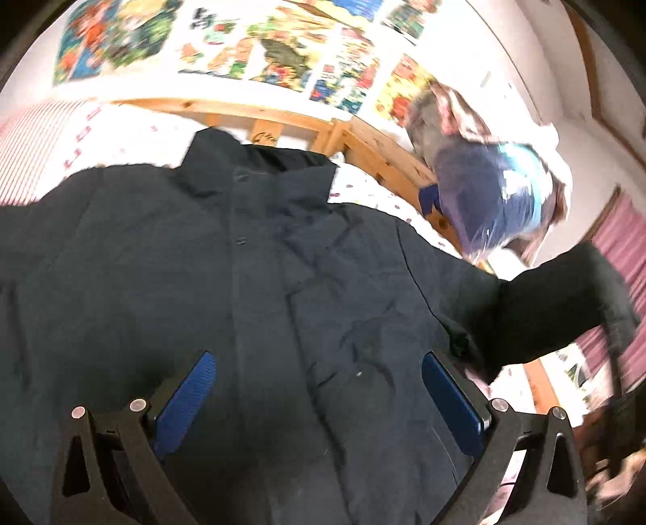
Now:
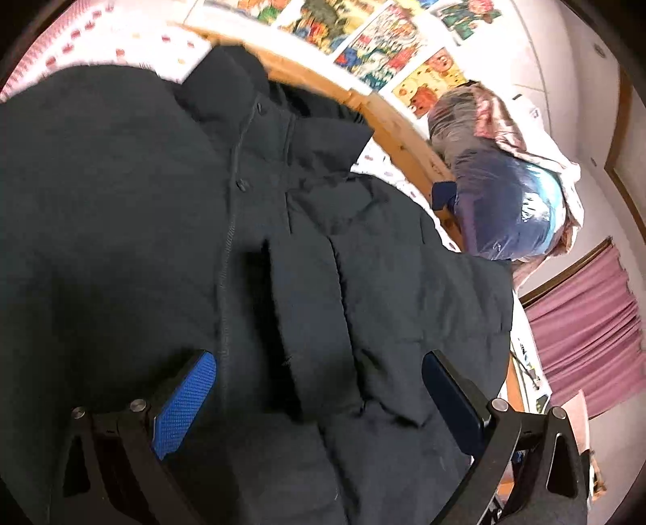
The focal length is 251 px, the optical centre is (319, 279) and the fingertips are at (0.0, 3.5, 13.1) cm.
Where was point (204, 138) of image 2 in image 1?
[202, 210]
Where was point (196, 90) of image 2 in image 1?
[190, 171]
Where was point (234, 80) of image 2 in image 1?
[215, 160]
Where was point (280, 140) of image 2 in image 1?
[261, 199]
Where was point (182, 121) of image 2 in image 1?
[183, 200]
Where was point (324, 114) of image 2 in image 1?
[295, 166]
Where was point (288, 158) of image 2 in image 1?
[271, 211]
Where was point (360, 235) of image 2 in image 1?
[341, 258]
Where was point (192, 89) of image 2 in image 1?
[188, 171]
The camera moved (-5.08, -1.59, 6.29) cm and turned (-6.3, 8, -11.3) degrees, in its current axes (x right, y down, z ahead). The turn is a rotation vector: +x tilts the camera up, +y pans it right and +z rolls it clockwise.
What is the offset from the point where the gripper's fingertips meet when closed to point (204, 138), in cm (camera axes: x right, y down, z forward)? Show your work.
In image 1: (202, 210)
Lens distortion: too large to triangulate
Depth by eye ≈ 15.9 cm
Right of the camera ≈ -9.1 cm
Down from the camera ≈ -11.2 cm
From the fingertips = (right, down, depth) - fingertips = (-9.1, -11.2, 15.9) - (0.0, 3.5, 13.1) = (-9.1, -14.7, 2.8) cm
Between the fingers? no
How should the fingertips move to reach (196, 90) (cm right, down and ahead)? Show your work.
In image 1: (190, 171)
Lens distortion: too large to triangulate
Depth by eye ≈ 15.5 cm
Right of the camera ≈ -11.1 cm
Down from the camera ≈ -17.0 cm
From the fingertips = (right, down, depth) - fingertips = (-11.1, -17.0, 15.5) - (0.0, 3.5, 13.1) = (-11.1, -20.5, 2.4) cm
Between the fingers? no
